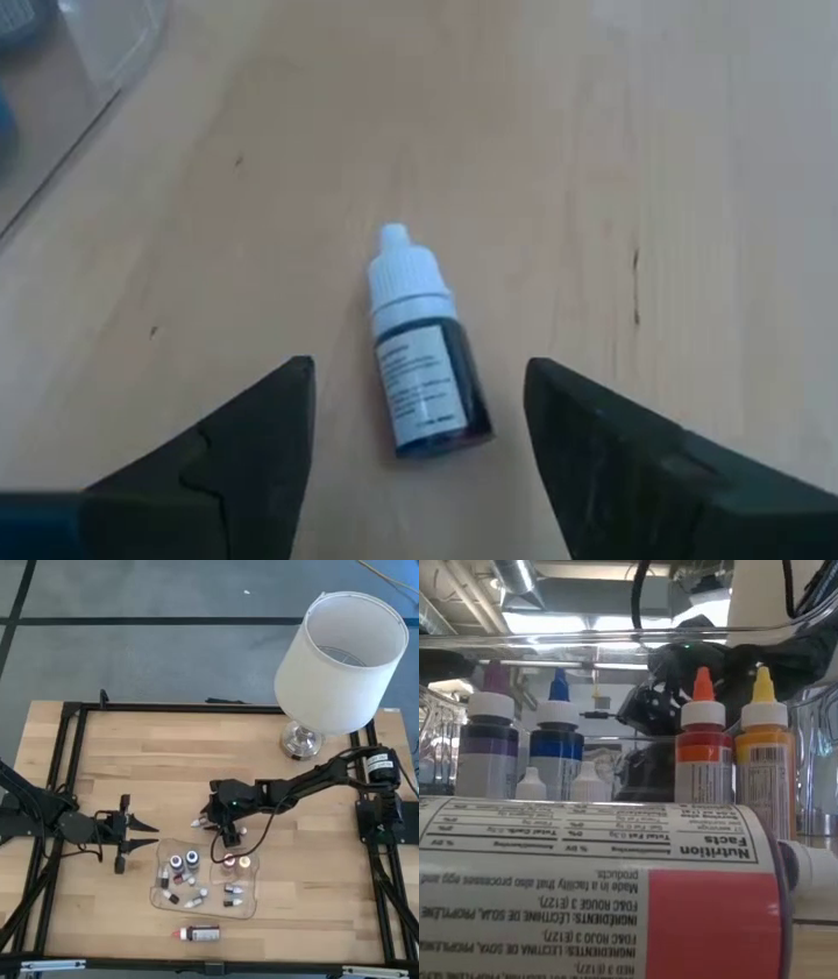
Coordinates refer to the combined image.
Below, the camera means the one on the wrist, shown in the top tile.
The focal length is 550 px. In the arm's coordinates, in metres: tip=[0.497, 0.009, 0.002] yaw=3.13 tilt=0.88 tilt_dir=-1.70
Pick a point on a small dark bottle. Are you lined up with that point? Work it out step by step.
Small dark bottle: at (426, 370)
Spot straight below the gripper: (422, 398)
Gap right in the picture ≈ -0.002 m
Gap up in the picture ≈ 0.001 m
Picture right, in the arm's axes = (cos(yaw), sin(yaw)) = (cos(3.13), sin(3.13)) = (-1.000, 0.012)
Picture up, in the arm's axes = (-sin(yaw), cos(yaw)) = (-0.012, -1.000)
Move = gap right × picture right + gap up × picture up = -0.002 × (-1.000, 0.012) + 0.001 × (-0.012, -1.000) = (0.002, -0.001) m
Goal = tip + move = (0.497, 0.009) + (0.002, -0.001) = (0.499, 0.008) m
Distance to move = √(0.002² + (-0.001)²) = 0.002 m
Lined up (within 0.02 m)? 0.002 < 0.02, so yes
